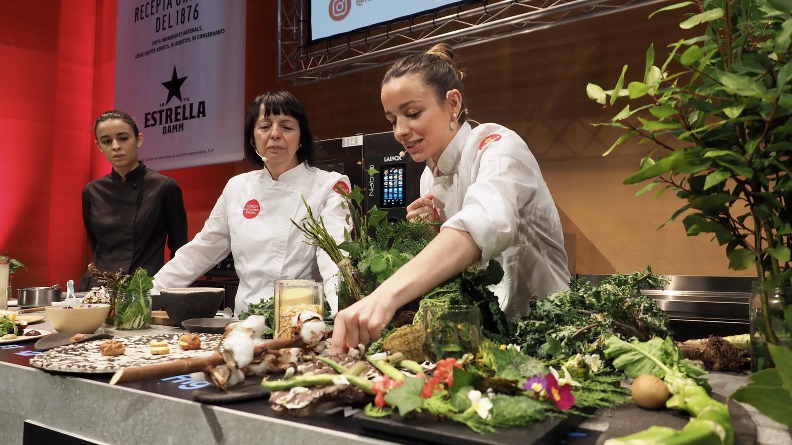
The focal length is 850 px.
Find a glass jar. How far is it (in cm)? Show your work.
Position in the image: (451, 331)
Edges: (424, 339), (480, 322)
Size in pixels = √((480 − 424)² + (339 − 322)²) = 59 px
Physical size ≈ 12.1 cm
Distance from the camera = focal length × physical size ÷ size in pixels = 850 × 12.1 ÷ 59 = 174.3 cm
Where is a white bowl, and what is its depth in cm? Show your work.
Position in the image: (77, 318)
Edges: (47, 320), (106, 316)
Size in pixels = √((106 − 47)² + (320 − 316)²) = 59 px
Physical size ≈ 16.9 cm
Distance from the camera = focal length × physical size ÷ size in pixels = 850 × 16.9 ÷ 59 = 243.5 cm
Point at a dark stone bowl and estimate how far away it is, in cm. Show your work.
Position in the image: (192, 302)
Edges: (162, 305), (222, 299)
Size in pixels = √((222 − 162)² + (305 − 299)²) = 60 px
Physical size ≈ 18.7 cm
Distance from the camera = focal length × physical size ÷ size in pixels = 850 × 18.7 ÷ 60 = 264.9 cm
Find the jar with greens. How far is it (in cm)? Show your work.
Position in the image: (134, 301)
Edges: (129, 329), (140, 268)
Size in pixels = √((140 − 129)² + (329 − 268)²) = 62 px
Physical size ≈ 19.3 cm
Distance from the camera = focal length × physical size ÷ size in pixels = 850 × 19.3 ÷ 62 = 264.6 cm
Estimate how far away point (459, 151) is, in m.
2.839
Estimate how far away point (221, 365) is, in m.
1.748
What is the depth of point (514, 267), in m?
2.658
